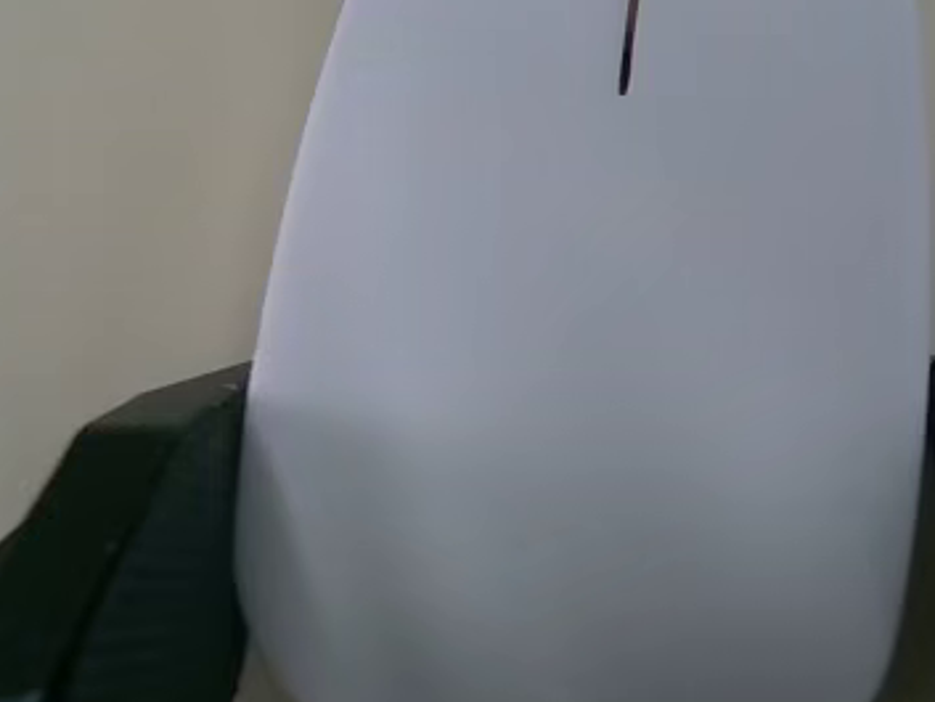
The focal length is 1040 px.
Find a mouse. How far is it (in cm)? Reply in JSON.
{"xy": [589, 401], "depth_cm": 8.2}
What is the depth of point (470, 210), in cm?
9.0
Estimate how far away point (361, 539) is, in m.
0.08
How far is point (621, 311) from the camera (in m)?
0.09
